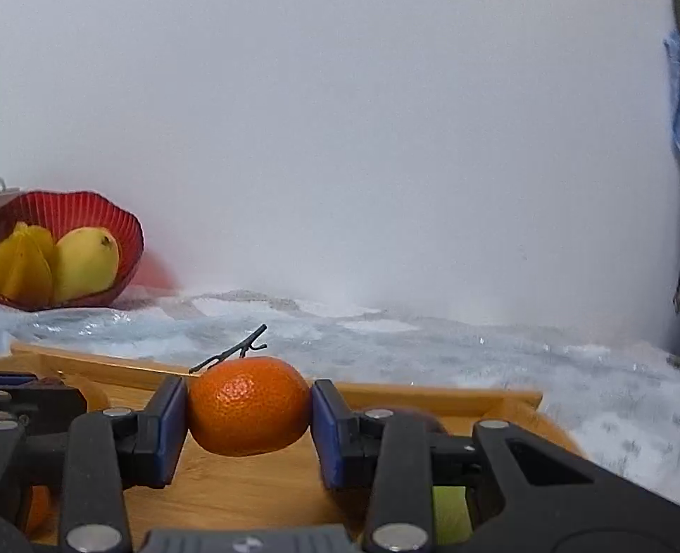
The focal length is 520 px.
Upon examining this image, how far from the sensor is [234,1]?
0.598m

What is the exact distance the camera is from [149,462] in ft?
0.304

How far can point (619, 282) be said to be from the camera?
0.637 m

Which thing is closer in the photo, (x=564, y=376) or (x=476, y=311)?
(x=564, y=376)

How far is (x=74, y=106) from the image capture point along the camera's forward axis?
64.7 centimetres

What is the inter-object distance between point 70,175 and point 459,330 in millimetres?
565

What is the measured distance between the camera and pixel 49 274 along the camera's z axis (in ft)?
1.554

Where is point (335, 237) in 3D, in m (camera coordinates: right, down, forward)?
(-0.006, -0.049, 0.661)

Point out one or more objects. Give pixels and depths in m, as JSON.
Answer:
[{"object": "tangerine", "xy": [248, 408], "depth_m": 0.128}]

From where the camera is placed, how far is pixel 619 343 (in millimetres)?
556

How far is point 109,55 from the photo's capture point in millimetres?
626

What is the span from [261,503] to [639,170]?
2.019 feet

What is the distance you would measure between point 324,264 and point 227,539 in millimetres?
615

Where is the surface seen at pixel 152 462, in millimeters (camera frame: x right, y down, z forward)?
(-35, 37, 93)

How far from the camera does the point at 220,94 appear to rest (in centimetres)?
63.0

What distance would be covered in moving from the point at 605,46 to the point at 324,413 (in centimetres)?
65.7

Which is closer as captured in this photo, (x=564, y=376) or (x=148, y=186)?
(x=564, y=376)

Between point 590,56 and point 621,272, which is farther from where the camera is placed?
point 621,272
